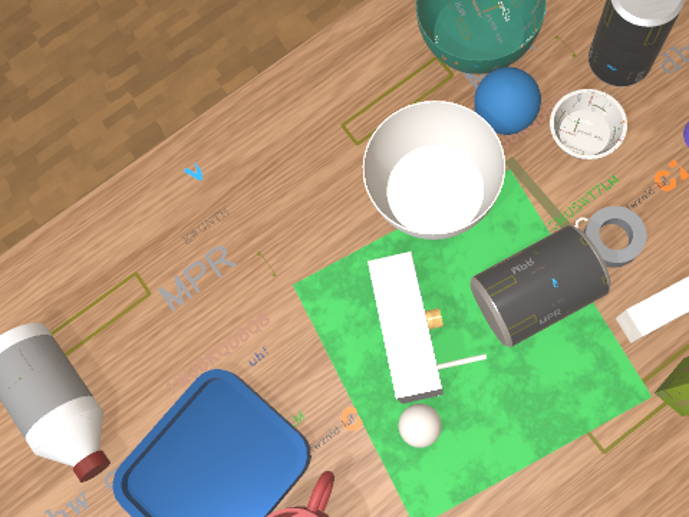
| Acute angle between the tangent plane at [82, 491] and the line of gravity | 90° |
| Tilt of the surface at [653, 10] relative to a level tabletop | 0° |
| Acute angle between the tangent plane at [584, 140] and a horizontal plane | 0° |
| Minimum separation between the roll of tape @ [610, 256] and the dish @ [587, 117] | 1.9 inches |
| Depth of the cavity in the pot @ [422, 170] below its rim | 2.6 inches |
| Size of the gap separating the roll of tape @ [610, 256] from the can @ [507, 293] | 0.4 inches |
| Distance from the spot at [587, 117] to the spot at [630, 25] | 4.7 inches |
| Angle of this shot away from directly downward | 17° |
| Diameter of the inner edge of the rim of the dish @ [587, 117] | 2.7 inches |
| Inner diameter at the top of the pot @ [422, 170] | 5.1 inches |
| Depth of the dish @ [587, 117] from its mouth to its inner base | 0.9 inches |
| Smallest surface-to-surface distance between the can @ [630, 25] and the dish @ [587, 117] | 0.9 inches |
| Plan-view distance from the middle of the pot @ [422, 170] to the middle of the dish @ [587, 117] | 6.5 inches |
